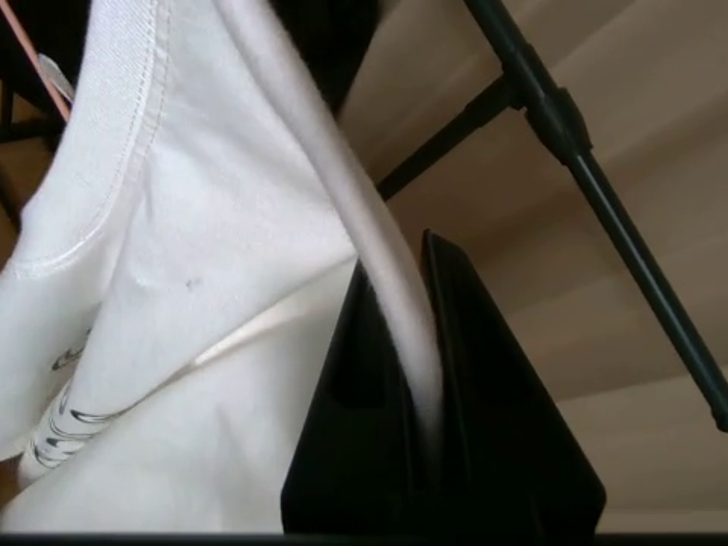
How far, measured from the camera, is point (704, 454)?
1.928 feet

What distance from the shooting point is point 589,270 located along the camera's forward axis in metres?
0.59

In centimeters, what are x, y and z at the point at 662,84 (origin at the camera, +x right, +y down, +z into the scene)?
(29.8, -18.8, 48.3)

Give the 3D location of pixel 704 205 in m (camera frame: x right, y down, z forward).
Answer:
(0.346, -0.069, 0.491)

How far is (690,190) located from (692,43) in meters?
0.14

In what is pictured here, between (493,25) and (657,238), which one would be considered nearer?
(493,25)

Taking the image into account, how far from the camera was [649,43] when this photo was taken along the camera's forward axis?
463mm

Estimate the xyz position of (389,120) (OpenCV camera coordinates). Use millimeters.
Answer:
(37, -219, 712)

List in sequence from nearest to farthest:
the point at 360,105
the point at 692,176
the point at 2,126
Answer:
the point at 692,176
the point at 360,105
the point at 2,126

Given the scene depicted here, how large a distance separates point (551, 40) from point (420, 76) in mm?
173

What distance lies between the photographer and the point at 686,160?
0.50m

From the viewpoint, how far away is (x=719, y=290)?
1.685ft

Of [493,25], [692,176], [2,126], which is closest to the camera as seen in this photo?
[493,25]

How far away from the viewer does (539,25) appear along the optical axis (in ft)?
1.77

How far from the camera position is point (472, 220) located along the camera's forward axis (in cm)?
69.6

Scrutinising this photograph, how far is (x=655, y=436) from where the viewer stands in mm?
621

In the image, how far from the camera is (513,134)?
0.60m

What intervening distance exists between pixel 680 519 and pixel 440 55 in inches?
26.92

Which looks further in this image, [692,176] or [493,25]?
[692,176]

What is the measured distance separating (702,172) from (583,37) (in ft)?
0.59

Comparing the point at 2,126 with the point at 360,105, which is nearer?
the point at 360,105

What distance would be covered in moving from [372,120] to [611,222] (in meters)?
0.46

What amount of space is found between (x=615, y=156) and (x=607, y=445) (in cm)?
39.6
